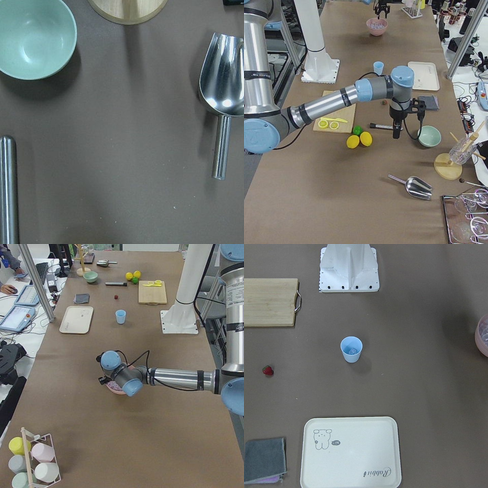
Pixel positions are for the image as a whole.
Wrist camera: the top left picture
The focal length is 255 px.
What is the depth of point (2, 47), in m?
0.389
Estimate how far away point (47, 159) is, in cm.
41.0
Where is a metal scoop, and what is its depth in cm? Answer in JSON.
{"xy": [228, 83], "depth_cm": 40.7}
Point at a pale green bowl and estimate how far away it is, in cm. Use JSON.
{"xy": [29, 34], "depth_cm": 41.5}
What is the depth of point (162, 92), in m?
0.425
